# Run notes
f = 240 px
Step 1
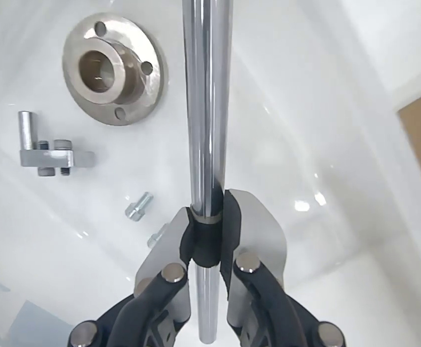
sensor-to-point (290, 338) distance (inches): 2.3
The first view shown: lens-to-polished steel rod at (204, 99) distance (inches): 3.4
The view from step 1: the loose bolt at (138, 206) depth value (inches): 7.3
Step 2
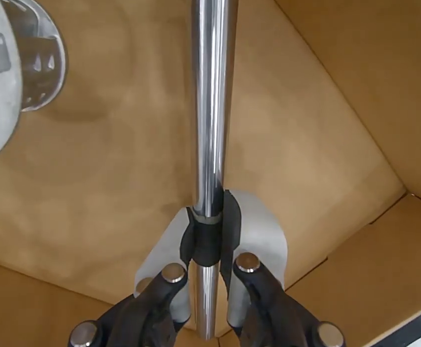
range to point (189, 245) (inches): 4.2
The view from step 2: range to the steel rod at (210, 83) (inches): 3.4
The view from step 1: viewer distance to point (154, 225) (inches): 7.6
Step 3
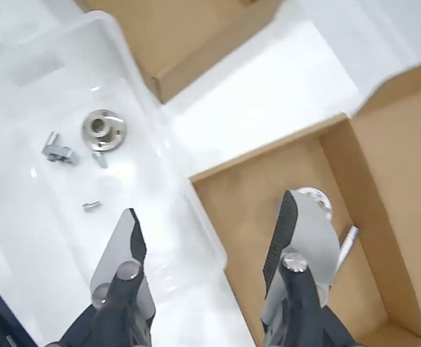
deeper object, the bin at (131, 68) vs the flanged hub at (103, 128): flanged hub
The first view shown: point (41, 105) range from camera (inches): 6.6
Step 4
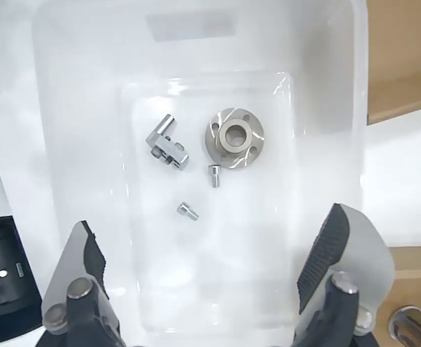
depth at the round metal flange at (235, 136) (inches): 9.1
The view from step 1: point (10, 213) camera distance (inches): 7.8
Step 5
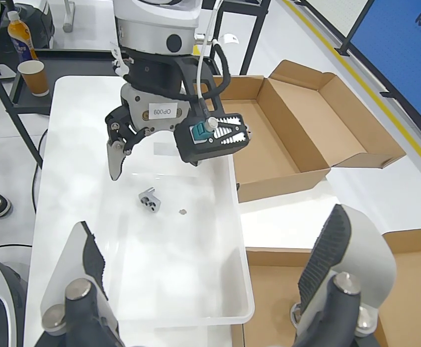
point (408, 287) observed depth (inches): 12.3
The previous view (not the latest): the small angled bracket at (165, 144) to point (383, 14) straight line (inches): 10.2
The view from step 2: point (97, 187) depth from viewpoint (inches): 5.1
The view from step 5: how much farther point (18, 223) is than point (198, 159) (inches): 31.2
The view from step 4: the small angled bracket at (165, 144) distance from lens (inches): 9.2
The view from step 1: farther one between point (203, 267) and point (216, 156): point (203, 267)
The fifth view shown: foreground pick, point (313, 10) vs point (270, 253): point (270, 253)
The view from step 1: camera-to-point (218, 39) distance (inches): 3.2
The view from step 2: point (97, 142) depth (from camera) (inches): 4.7
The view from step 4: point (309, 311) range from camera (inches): 2.8
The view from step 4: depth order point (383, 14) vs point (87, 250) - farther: point (383, 14)
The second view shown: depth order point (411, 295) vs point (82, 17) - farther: point (411, 295)
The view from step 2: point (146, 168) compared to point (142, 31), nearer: point (142, 31)
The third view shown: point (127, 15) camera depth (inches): 14.2
